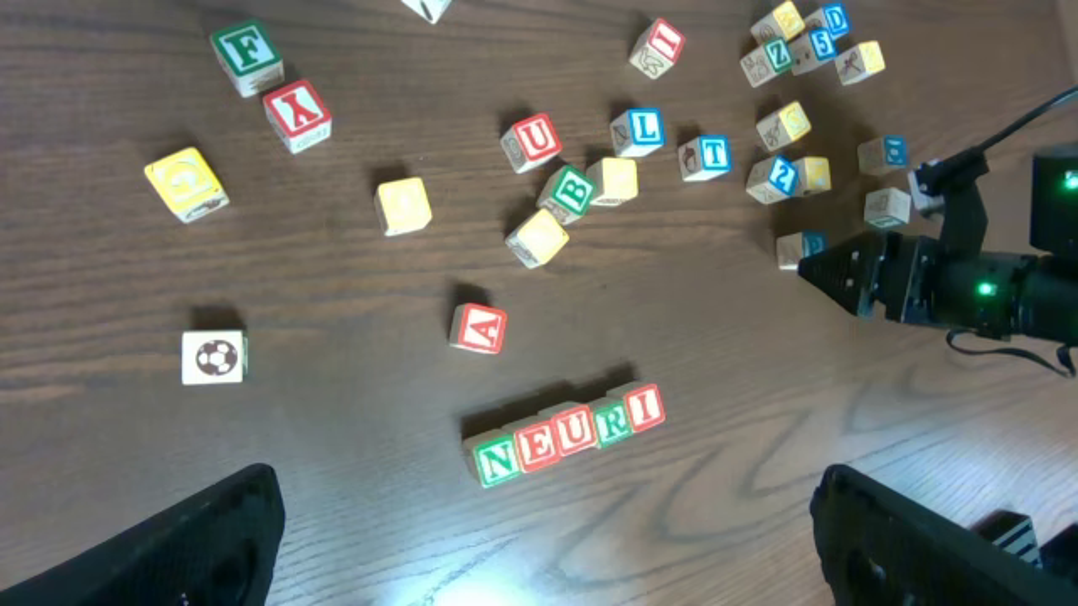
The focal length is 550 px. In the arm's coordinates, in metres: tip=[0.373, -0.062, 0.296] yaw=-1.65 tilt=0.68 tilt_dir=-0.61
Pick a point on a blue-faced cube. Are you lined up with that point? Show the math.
Blue-faced cube: at (637, 132)
Going straight down, the gripper lands at: (369, 399)
Gap right in the image ≈ 0.191 m
Gap up in the image ≈ 0.211 m
Image right, in the arm's axes = (cos(yaw), sin(yaw)) = (cos(-1.65), sin(-1.65)) = (-0.079, -0.997)
Image up, in the arm's axes = (-sin(yaw), cos(yaw)) = (0.997, -0.079)
Move = gap right × image right + gap up × image up = 0.191 × (-0.079, -0.997) + 0.211 × (0.997, -0.079) = (0.195, -0.207) m
Target = tip + move = (0.373, -0.062) + (0.195, -0.207) = (0.568, -0.269) m
Length of the move = √(0.195² + (-0.207)²) = 0.284 m
Lined up (within 0.02 m)? 0.284 ≥ 0.02, so no
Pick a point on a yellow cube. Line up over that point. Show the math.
Yellow cube: at (401, 204)
Going straight down, the gripper lands at: (369, 399)
Gap right in the image ≈ 0.011 m
Gap up in the image ≈ 0.130 m
Image right, in the arm's axes = (cos(yaw), sin(yaw)) = (cos(-1.65), sin(-1.65)) = (-0.079, -0.997)
Image up, in the arm's axes = (-sin(yaw), cos(yaw)) = (0.997, -0.079)
Move = gap right × image right + gap up × image up = 0.011 × (-0.079, -0.997) + 0.130 × (0.997, -0.079) = (0.129, -0.021) m
Target = tip + move = (0.373, -0.062) + (0.129, -0.021) = (0.502, -0.083) m
Length of the move = √(0.129² + (-0.021)²) = 0.131 m
Lined up before moving (within 0.02 m)? 0.131 ≥ 0.02, so no
